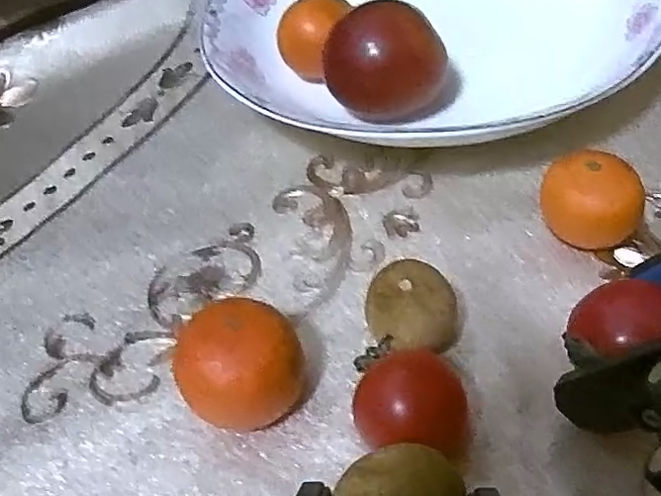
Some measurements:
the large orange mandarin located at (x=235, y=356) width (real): 3.4 centimeters
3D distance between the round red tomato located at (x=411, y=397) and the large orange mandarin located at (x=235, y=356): 4.4 centimeters
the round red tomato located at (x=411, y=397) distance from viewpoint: 17.0 centimeters
